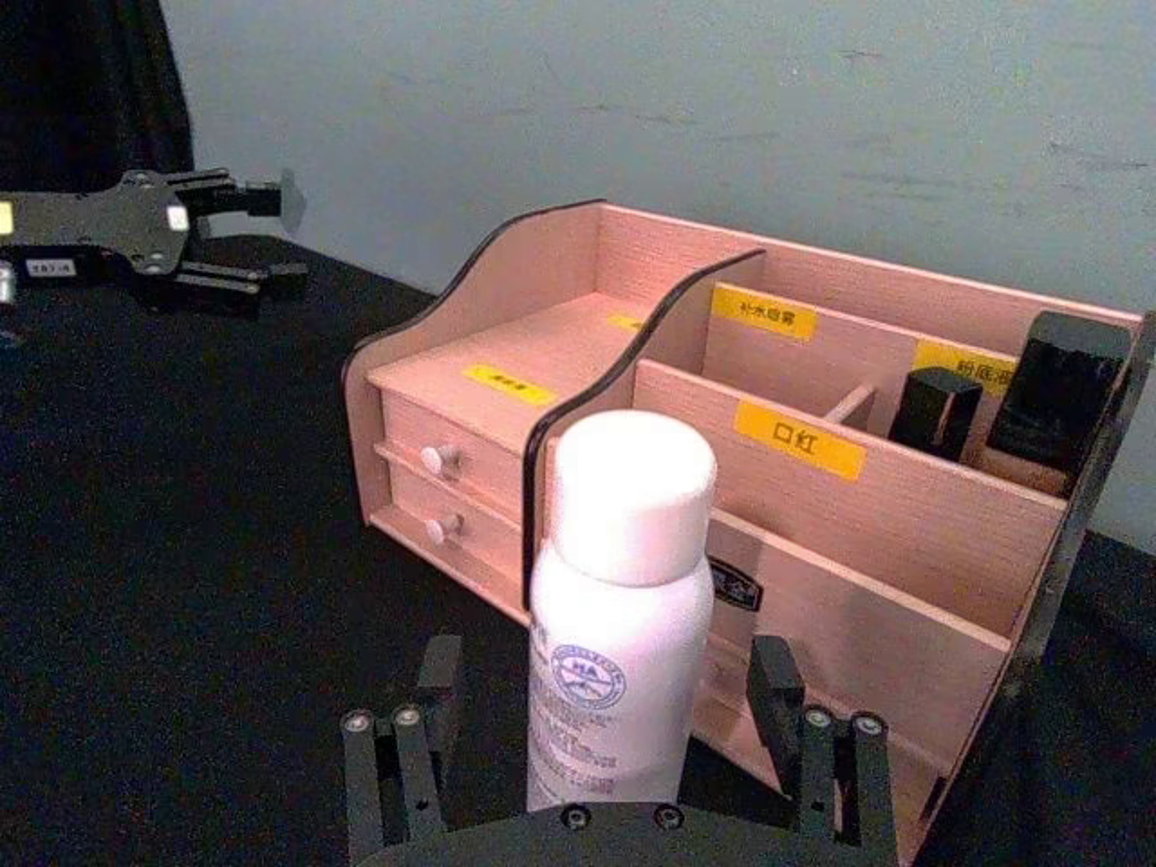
<question>In the real world, how wide is the round blue logo located at (587,678) (m)? Roughly is fine.</question>
<answer>0.02</answer>
<question>What's the depth of the round blue logo located at (587,678) in this frame (m)? Roughly is fine.</question>
<answer>0.16</answer>
